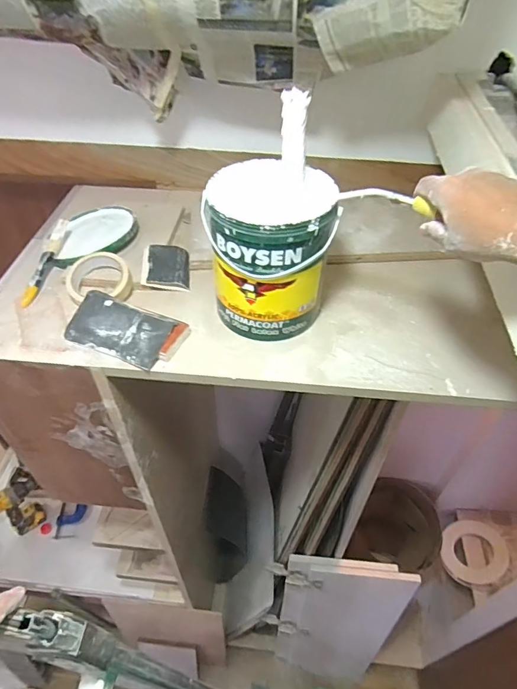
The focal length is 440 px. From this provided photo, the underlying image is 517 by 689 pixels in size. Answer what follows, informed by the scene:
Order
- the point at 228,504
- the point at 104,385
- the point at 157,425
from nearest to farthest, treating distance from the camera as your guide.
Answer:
1. the point at 104,385
2. the point at 157,425
3. the point at 228,504

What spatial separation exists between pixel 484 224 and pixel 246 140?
2.118 ft

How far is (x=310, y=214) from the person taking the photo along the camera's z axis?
0.522 metres

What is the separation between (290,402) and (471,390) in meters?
1.048

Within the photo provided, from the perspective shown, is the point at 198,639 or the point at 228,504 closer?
the point at 198,639

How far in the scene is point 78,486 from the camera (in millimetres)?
905

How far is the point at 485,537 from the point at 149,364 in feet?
5.860

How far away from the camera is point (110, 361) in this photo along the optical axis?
623mm

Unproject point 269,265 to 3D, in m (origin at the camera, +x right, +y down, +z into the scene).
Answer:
(0.014, -0.100, 0.554)

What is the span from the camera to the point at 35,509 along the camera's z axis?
5.220ft

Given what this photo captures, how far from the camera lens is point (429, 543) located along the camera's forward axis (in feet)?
6.223

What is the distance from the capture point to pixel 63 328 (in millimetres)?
666

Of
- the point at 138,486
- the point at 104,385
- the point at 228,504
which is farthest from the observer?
the point at 228,504

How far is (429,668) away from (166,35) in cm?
225.6

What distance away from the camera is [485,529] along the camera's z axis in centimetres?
181.8

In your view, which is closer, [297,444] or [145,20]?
[145,20]

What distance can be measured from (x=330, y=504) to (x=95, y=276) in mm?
789

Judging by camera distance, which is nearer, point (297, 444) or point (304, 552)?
point (304, 552)

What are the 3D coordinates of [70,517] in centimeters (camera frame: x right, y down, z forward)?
(-69.1, 63.6, 162.4)

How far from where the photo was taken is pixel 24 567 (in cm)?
153.6

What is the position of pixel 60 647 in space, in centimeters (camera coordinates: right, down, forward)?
(-16.4, 25.1, 36.6)

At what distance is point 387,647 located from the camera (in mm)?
2081

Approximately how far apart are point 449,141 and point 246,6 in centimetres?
32.9
